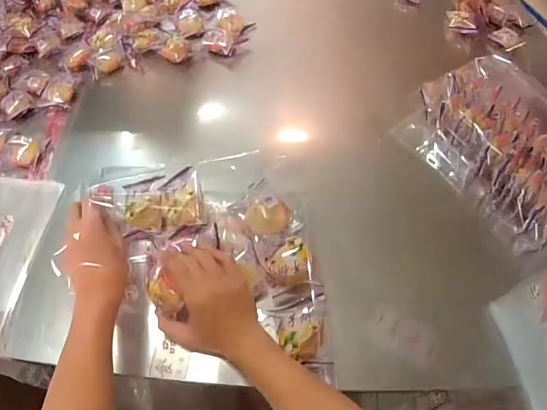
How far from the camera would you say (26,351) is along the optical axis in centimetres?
51.3

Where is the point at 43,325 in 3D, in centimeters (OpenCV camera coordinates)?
(-34.2, 17.8, 54.5)

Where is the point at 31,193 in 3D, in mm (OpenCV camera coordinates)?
(-421, -31, 654)

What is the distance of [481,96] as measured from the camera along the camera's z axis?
720 millimetres

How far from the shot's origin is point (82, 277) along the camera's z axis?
1.435 feet

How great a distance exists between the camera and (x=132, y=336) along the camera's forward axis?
551 mm

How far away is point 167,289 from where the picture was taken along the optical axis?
49.0 cm

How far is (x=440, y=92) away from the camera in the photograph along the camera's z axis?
71.4cm

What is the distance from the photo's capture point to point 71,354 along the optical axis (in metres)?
0.37

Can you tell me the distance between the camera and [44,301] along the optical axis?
0.56 metres

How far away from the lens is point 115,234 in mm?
487
